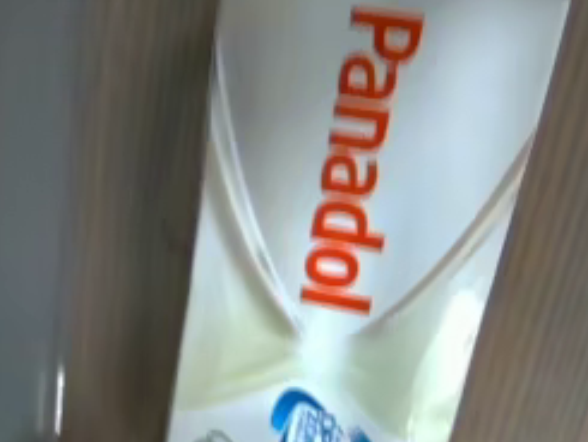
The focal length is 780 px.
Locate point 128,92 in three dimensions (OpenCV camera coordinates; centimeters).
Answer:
(-3.4, -2.6, 15.5)

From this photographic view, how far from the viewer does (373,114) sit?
0.120 m

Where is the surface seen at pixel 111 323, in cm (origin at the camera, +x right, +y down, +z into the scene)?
(-4.0, 2.3, 16.9)

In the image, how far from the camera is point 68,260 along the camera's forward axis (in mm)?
166

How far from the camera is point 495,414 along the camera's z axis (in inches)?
6.47

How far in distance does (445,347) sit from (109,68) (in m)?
0.084

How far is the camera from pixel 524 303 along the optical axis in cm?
15.8

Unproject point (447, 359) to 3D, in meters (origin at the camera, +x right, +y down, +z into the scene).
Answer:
(0.025, 0.023, 0.131)

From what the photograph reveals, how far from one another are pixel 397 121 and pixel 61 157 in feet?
0.249

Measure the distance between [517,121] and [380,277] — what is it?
0.031 meters

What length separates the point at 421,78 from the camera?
0.118 metres

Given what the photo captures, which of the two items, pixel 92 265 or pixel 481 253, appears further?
pixel 92 265

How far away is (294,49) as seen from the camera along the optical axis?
118mm

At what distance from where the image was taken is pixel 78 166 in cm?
16.1

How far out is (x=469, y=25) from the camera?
11.6 centimetres

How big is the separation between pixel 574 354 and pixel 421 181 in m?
0.060

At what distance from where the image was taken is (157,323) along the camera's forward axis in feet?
0.550

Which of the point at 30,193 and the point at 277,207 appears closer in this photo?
the point at 277,207

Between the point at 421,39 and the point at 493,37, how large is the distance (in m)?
0.010

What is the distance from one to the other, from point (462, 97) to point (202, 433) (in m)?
0.072

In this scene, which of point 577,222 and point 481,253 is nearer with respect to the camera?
point 481,253
